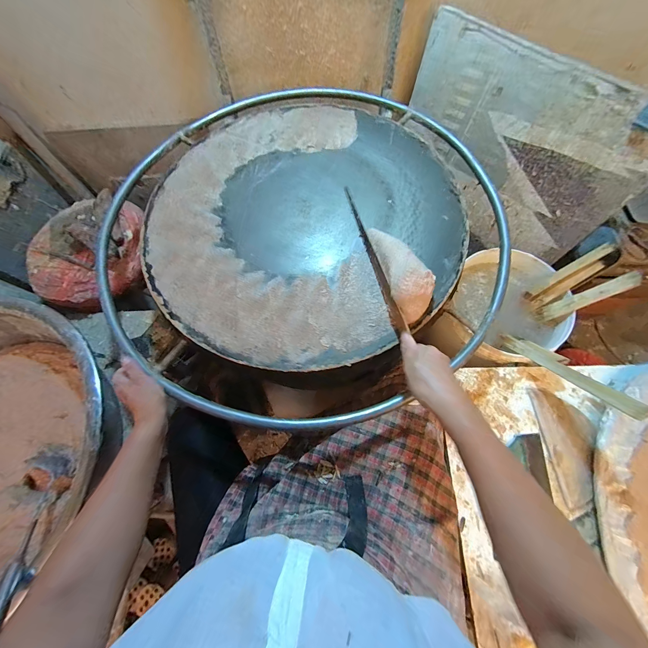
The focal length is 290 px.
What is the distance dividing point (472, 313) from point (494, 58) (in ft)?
1.915

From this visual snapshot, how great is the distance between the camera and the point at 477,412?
1.076ft

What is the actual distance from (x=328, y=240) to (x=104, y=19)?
2.849 feet

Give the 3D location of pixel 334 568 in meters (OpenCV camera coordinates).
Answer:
(0.009, 0.222, 0.258)

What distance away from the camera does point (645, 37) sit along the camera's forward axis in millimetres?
821

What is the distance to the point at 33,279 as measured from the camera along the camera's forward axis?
72.9cm

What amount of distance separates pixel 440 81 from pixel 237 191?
0.614 meters

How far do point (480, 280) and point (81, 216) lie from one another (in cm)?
109.4

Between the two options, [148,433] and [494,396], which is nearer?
[148,433]

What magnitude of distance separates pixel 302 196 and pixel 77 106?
0.837m

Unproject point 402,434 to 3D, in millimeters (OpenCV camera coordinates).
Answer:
(140, 196, 508)

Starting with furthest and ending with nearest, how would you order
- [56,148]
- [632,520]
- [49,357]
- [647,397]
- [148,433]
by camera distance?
1. [56,148]
2. [49,357]
3. [647,397]
4. [632,520]
5. [148,433]

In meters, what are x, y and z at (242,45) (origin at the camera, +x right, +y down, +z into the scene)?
(-0.209, -0.711, 0.728)

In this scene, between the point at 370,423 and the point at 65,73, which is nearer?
the point at 370,423

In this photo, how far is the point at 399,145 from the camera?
630 mm

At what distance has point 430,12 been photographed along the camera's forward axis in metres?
0.684

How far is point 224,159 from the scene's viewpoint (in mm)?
631

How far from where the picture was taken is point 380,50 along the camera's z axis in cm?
75.3

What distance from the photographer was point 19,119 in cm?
85.6

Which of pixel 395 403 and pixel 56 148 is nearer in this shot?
pixel 395 403

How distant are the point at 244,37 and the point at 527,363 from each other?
1.046 m

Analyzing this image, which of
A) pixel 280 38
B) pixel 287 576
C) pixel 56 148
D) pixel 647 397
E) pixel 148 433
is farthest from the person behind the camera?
pixel 56 148

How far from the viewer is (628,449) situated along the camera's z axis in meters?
0.540
